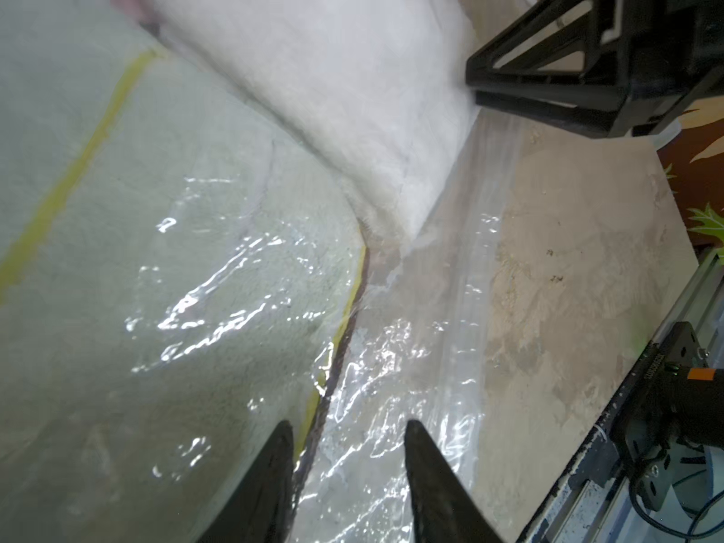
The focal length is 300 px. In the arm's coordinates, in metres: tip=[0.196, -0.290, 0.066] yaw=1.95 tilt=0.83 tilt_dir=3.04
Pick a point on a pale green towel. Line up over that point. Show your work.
Pale green towel: pixel (109, 235)
Going straight down, the gripper lands at: (312, 414)
Offset right in the picture ≈ -0.072 m
Offset up in the picture ≈ 0.056 m
Picture right, in the arm's axes = (cos(yaw), sin(yaw)) = (cos(1.95), sin(1.95)) = (-0.370, 0.929)
Picture up, in the arm's axes = (-sin(yaw), cos(yaw)) = (-0.929, -0.370)
Move = offset right × picture right + offset up × picture up = -0.072 × (-0.370, 0.929) + 0.056 × (-0.929, -0.370) = (-0.025, -0.088) m
New position = tip + move = (0.196, -0.290) + (-0.025, -0.088) = (0.171, -0.378) m
Distance to move = √((-0.025)² + (-0.088)²) = 0.091 m
Lined up before the move (within 0.02 m)? 0.091 ≥ 0.02, so no
